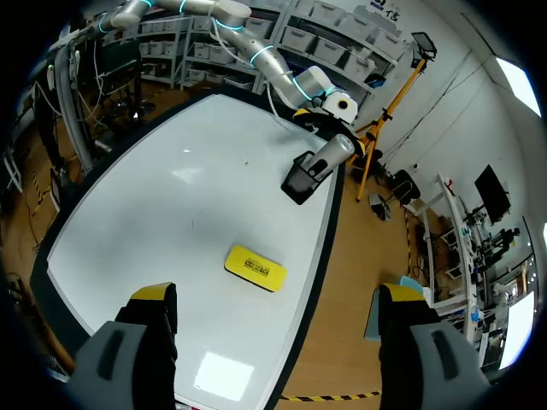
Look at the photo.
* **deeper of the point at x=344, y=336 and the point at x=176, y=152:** point at x=344, y=336
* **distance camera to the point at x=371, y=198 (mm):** 1889
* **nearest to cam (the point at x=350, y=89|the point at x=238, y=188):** point at x=238, y=188
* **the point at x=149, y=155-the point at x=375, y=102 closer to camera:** point at x=149, y=155
